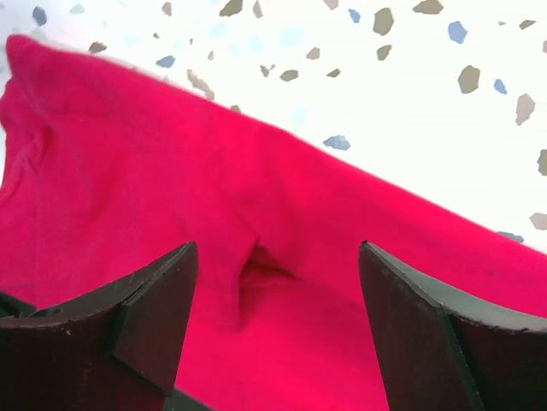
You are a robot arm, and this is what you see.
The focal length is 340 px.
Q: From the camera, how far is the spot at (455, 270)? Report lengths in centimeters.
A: The spot at (455, 270) sits about 23.1 centimeters away.
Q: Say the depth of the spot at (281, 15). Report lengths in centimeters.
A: Looks like 24.3 centimeters.
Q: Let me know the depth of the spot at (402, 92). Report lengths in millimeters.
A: Its depth is about 234 millimeters.
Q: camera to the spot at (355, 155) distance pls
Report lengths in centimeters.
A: That's 24.2 centimeters.
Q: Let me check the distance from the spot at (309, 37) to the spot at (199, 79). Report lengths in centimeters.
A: Straight line: 8.8 centimeters.
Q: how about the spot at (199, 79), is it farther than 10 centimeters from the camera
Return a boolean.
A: True
